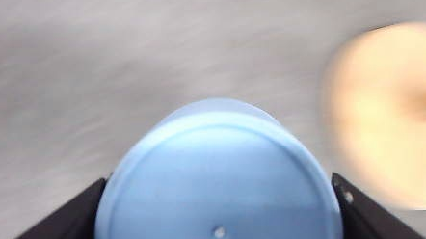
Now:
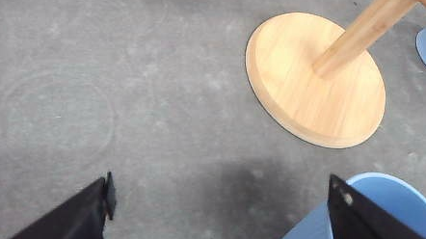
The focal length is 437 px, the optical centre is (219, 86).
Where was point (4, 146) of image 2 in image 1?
hidden
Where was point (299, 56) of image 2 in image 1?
[390, 93]
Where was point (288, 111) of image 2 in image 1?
[371, 171]
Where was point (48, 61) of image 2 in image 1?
[93, 110]
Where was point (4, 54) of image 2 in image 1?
[44, 104]
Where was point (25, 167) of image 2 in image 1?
out of view
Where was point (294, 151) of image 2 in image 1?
hidden
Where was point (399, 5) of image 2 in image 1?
out of view
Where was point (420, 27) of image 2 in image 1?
out of view
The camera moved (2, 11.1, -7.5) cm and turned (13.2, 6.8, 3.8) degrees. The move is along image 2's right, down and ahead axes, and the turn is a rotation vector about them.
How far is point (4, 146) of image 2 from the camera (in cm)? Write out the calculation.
Match in image 1: hidden, so can't triangulate
Depth ≈ 30.7 cm
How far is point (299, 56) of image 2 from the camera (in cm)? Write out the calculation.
Match in image 1: (390, 93)
Lens distortion: small
Without the rotation = (390, 93) rotated by (-13.2, -6.8, -3.8) degrees = (340, 184)
Disparity in y = 184 - 56 = 128 px
Pixels from centre = 184 - 86 = 98 px
Depth = (focal length * move down - pixels from centre * move ahead) / disparity = (437 * 11.1 - 98 * (-7.5)) / 128 = (4850.7 - (-735)) / 128 = 5585.7 / 128 = 43.6 cm
